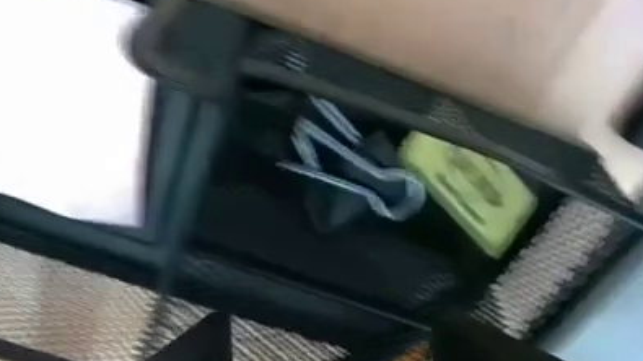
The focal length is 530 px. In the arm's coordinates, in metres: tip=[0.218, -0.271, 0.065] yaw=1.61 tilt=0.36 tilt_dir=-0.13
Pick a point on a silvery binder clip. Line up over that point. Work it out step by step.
Silvery binder clip: pixel (344, 173)
Spot straight below the gripper: (327, 187)
Error right in the image ≈ 0.004 m
Error up in the image ≈ 0.005 m
Image right, in the arm's axes = (cos(yaw), sin(yaw)) = (cos(1.61), sin(1.61)) = (-0.039, 0.999)
Image up, in the arm's axes = (-sin(yaw), cos(yaw)) = (-0.999, -0.039)
Move = error right · image right + error up · image up = 0.004 · (-0.039, 0.999) + 0.005 · (-0.999, -0.039) = (-0.005, 0.004) m
Target = tip + move = (0.218, -0.271) + (-0.005, 0.004) = (0.213, -0.267) m
Distance to move = √((-0.005)² + 0.004²) = 0.006 m
Already lined up (within 0.02 m)? 0.006 < 0.02, so yes
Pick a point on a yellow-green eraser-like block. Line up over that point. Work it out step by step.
Yellow-green eraser-like block: pixel (469, 194)
Spot straight below the gripper: (327, 187)
Error right in the image ≈ 0.037 m
Error up in the image ≈ 0.005 m
Image right, in the arm's axes = (cos(yaw), sin(yaw)) = (cos(1.61), sin(1.61)) = (-0.039, 0.999)
Image up, in the arm's axes = (-sin(yaw), cos(yaw)) = (-0.999, -0.039)
Move = error right · image right + error up · image up = 0.037 · (-0.039, 0.999) + 0.005 · (-0.999, -0.039) = (-0.006, 0.037) m
Target = tip + move = (0.218, -0.271) + (-0.006, 0.037) = (0.212, -0.234) m
Distance to move = √((-0.006)² + 0.037²) = 0.037 m
Already lined up (within 0.02 m)? 0.037 ≥ 0.02, so no
